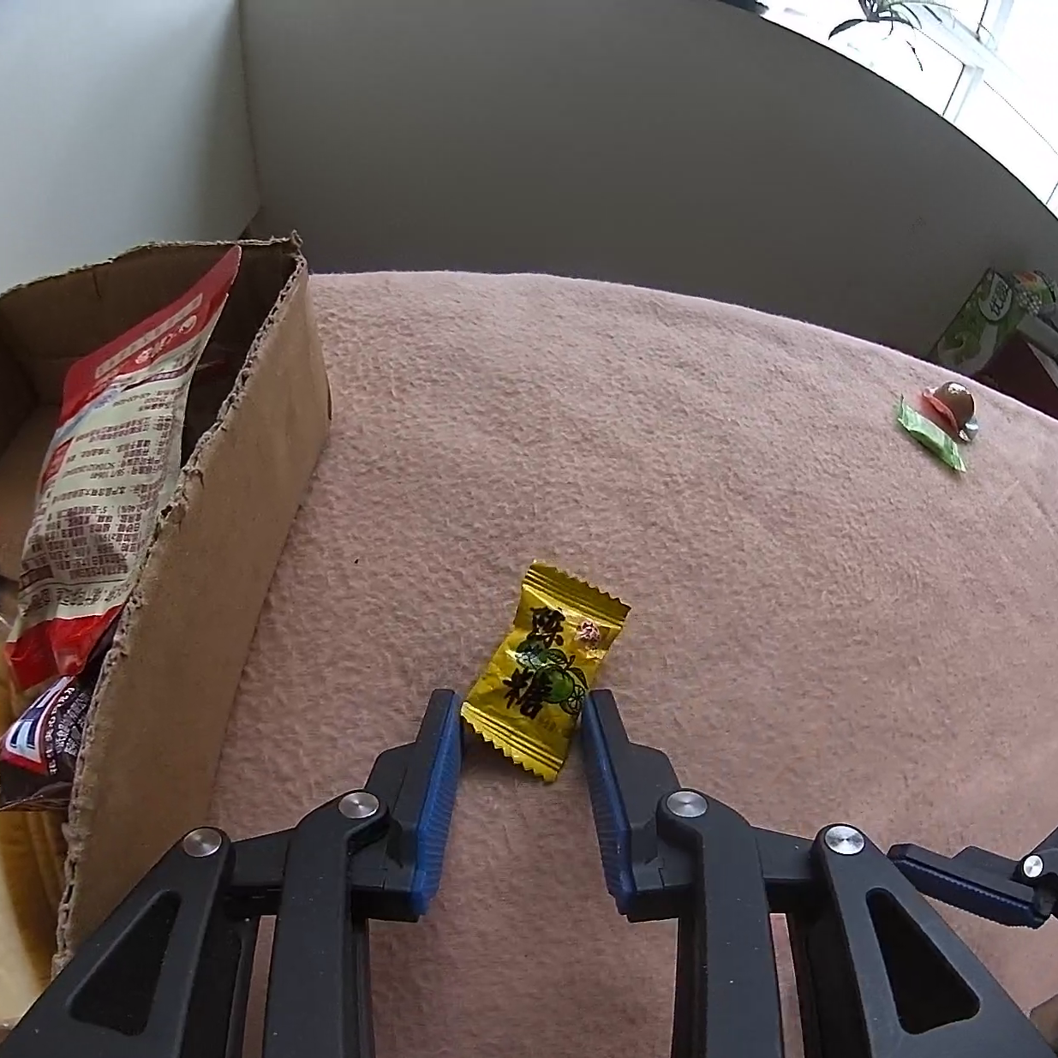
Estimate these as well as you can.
<question>Pick the yellow candy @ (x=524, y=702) as your reference: is the cardboard box @ (x=215, y=582) to the left or to the right in the frame?
(1) right
(2) left</question>
<answer>2</answer>
<question>Is the yellow candy too wide for a parallel gripper with a 1 cm stroke?
(1) No
(2) Yes</question>
<answer>2</answer>
